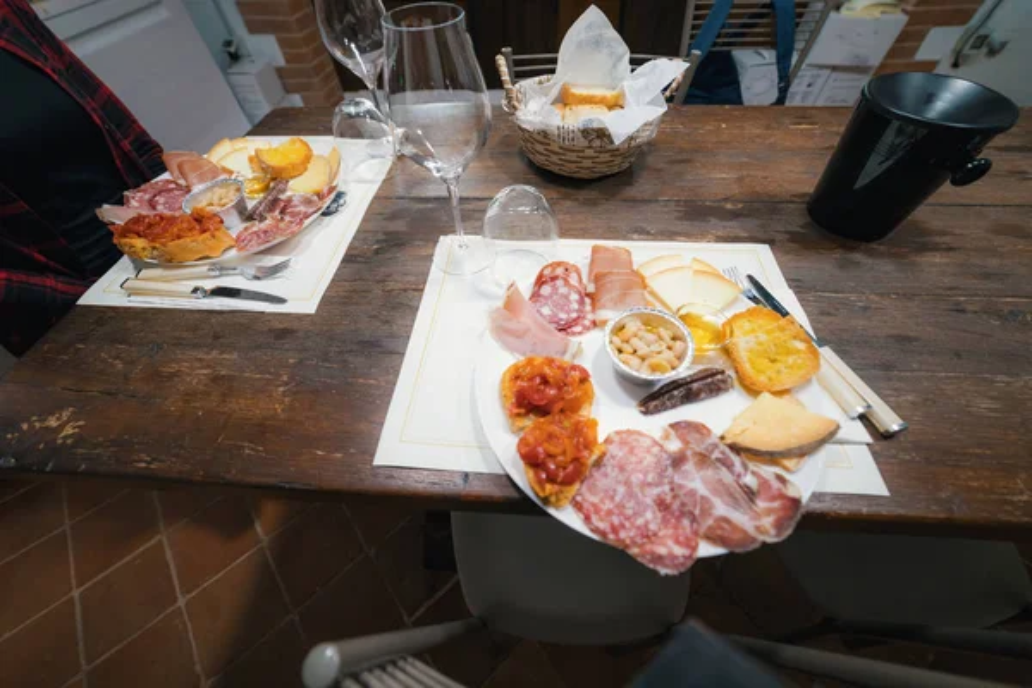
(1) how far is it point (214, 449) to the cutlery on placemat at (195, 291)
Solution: About 0.221 m.
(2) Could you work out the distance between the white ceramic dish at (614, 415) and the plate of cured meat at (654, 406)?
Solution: About 0.035 m.
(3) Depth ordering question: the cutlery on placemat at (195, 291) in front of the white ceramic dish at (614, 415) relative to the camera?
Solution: No.
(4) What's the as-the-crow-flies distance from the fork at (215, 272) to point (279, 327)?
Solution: About 0.127 m.
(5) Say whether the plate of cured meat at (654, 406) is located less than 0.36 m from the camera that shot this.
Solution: No.
